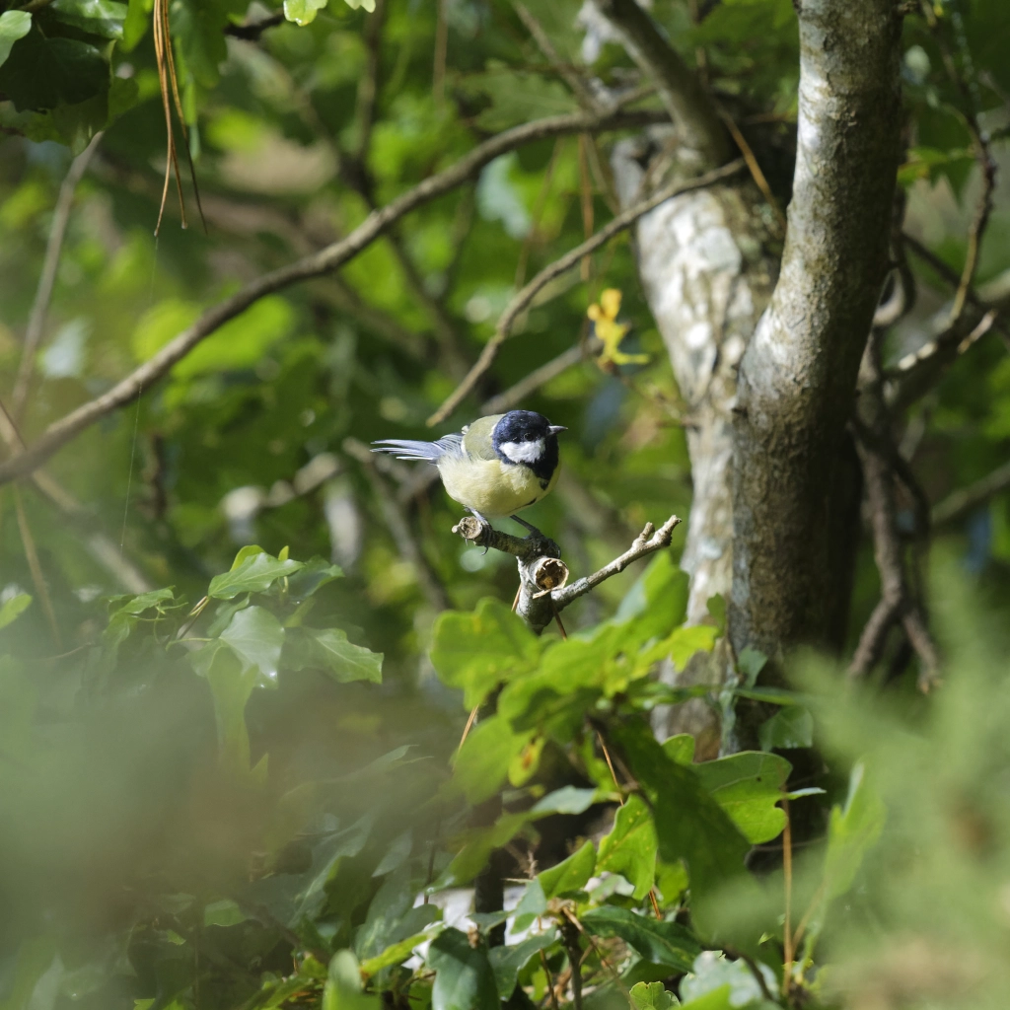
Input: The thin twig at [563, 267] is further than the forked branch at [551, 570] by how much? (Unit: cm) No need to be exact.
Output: roughly 26 cm
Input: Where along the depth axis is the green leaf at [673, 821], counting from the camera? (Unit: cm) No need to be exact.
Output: roughly 70 cm
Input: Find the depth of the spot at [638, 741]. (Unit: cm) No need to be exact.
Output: roughly 71 cm
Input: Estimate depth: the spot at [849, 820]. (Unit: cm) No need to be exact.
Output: roughly 69 cm
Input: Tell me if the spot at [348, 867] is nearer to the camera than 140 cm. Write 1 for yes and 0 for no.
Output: 1
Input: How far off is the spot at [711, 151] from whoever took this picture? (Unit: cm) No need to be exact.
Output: roughly 122 cm
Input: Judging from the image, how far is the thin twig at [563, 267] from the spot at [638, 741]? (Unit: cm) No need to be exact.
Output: roughly 46 cm
